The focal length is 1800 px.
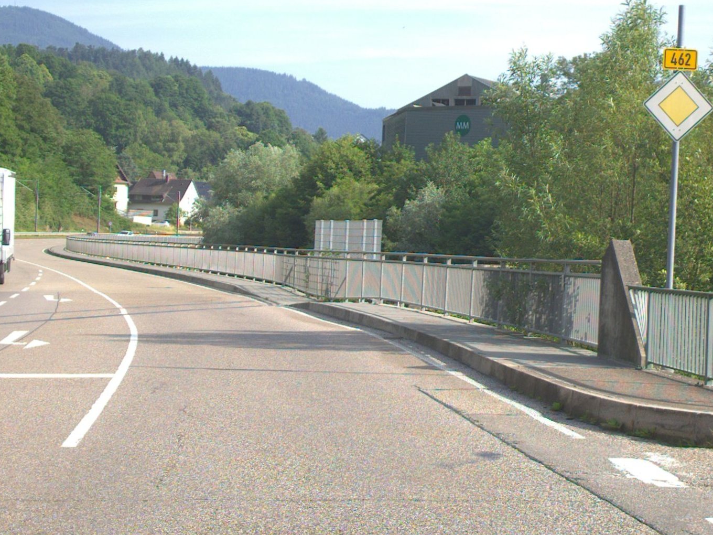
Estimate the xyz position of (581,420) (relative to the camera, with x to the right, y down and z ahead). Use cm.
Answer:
(209, 141, 1663)

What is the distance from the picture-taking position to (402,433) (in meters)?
15.3

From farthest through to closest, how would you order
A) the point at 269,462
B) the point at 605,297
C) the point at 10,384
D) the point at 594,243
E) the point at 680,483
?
the point at 594,243 > the point at 605,297 > the point at 10,384 > the point at 269,462 > the point at 680,483

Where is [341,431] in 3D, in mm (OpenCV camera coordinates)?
(-134, 1399, 15471)

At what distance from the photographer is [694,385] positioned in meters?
18.5

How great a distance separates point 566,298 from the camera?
2565cm

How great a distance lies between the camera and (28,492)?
37.5 feet

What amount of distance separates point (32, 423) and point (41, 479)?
3.94 meters

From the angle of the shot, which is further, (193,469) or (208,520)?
(193,469)

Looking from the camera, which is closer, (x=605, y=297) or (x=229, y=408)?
(x=229, y=408)

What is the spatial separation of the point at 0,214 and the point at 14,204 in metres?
0.73

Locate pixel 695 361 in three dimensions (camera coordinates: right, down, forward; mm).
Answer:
(3490, 956, 18465)

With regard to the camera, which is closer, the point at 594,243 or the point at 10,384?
the point at 10,384

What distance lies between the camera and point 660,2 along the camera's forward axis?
1018 inches

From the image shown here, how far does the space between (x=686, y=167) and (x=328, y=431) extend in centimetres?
1092

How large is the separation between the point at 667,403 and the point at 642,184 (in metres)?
9.99

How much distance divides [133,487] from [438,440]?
3680mm

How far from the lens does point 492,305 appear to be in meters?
31.4

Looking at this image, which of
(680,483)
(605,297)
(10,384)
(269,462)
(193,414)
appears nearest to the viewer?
(680,483)

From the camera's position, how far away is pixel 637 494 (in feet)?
37.3

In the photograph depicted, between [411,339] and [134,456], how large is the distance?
17115 mm

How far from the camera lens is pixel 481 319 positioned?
106ft

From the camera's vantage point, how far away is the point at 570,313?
25409mm
